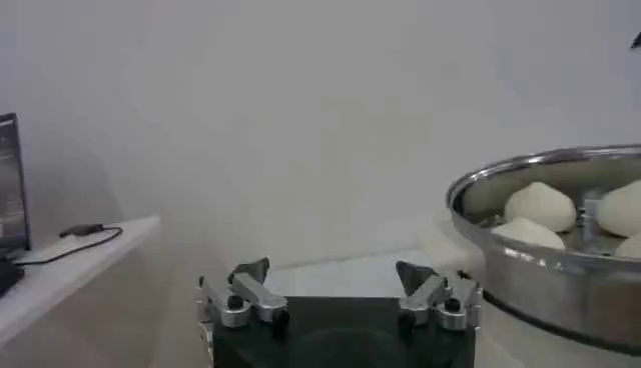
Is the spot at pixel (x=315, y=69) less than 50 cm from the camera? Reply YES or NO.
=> NO
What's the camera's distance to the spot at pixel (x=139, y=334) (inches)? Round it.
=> Around 36 in.
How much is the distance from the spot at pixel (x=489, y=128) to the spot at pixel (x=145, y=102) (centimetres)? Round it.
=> My estimate is 71 cm.
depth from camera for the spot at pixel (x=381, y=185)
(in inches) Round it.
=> Roughly 28 in from the viewpoint.
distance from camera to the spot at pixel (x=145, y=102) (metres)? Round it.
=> Close to 0.71 m.
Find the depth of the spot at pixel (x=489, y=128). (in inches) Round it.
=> Looks like 25 in.
